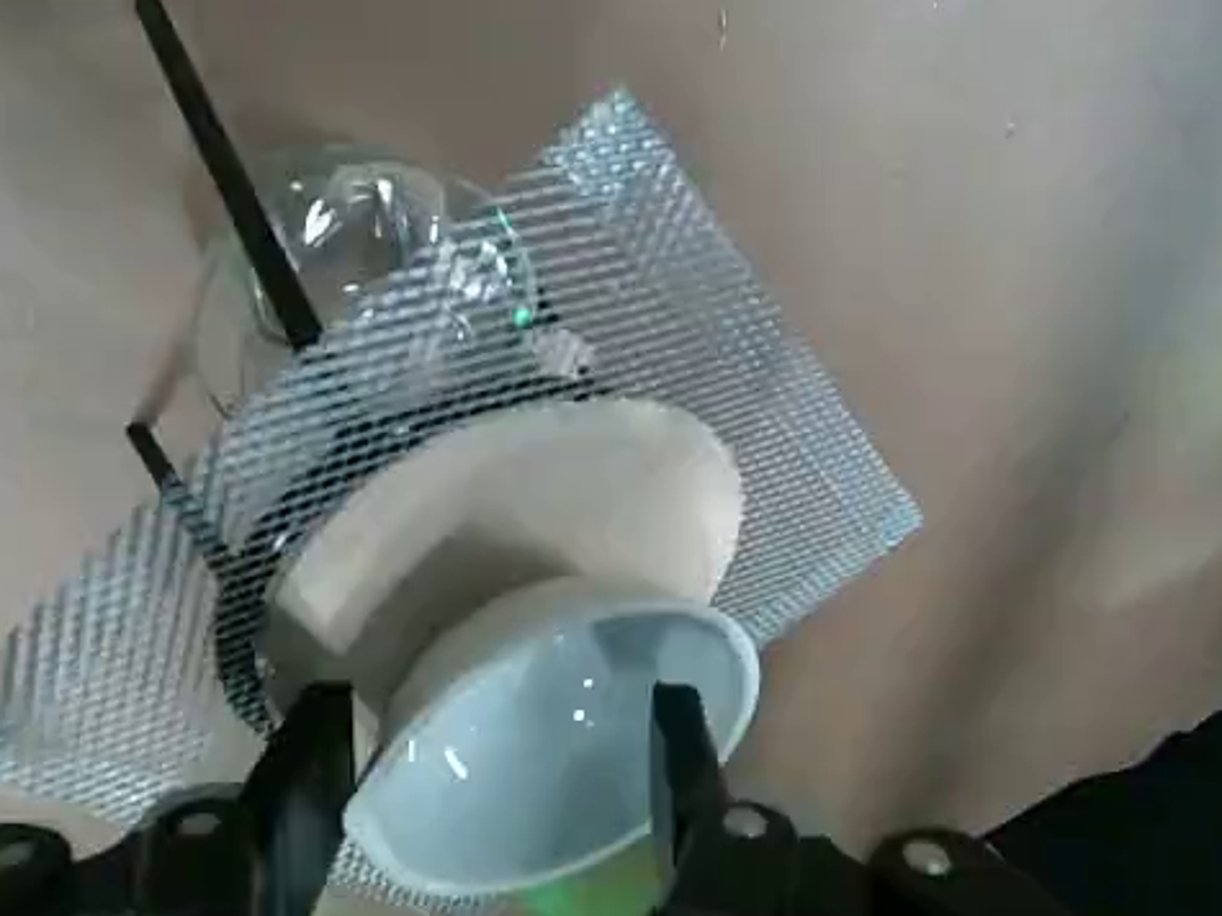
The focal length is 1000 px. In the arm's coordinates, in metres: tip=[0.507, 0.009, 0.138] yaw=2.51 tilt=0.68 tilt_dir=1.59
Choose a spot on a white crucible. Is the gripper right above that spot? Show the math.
White crucible: at (500, 734)
Spot straight below the gripper: (504, 729)
Error right in the picture ≈ -0.003 m
Error up in the picture ≈ 0.009 m
Picture right, in the arm's axes = (cos(yaw), sin(yaw)) = (cos(2.51), sin(2.51)) = (-0.807, 0.590)
Picture up, in the arm's axes = (-sin(yaw), cos(yaw)) = (-0.590, -0.807)
Move = error right × picture right + error up × picture up = -0.003 × (-0.807, 0.590) + 0.009 × (-0.590, -0.807) = (-0.003, -0.009) m
Target = tip + move = (0.507, 0.009) + (-0.003, -0.009) = (0.504, 0.000) m
Distance to move = √((-0.003)² + (-0.009)²) = 0.009 m
Lined up (within 0.02 m)? 0.009 < 0.02, so yes
